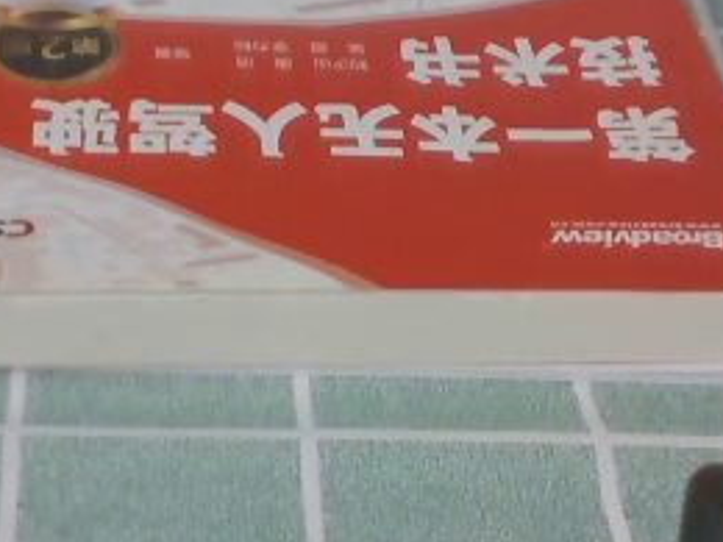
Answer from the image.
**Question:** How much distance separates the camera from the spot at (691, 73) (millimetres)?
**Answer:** 341mm

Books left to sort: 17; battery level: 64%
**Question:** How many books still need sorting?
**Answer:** There are 17 books left to sort.

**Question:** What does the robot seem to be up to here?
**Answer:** It seems to be viewing a book lying on a green gridded surface, but the exact task isn't clear.

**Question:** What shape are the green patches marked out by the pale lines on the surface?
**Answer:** Roughly rectangular

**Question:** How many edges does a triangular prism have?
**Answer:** A triangular prism has nine edges.

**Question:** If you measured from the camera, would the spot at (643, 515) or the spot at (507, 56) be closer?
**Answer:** The spot at (643, 515)

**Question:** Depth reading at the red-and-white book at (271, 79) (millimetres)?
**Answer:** 334mm

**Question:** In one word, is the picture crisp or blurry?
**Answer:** Blurry

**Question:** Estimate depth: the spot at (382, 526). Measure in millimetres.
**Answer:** 278mm

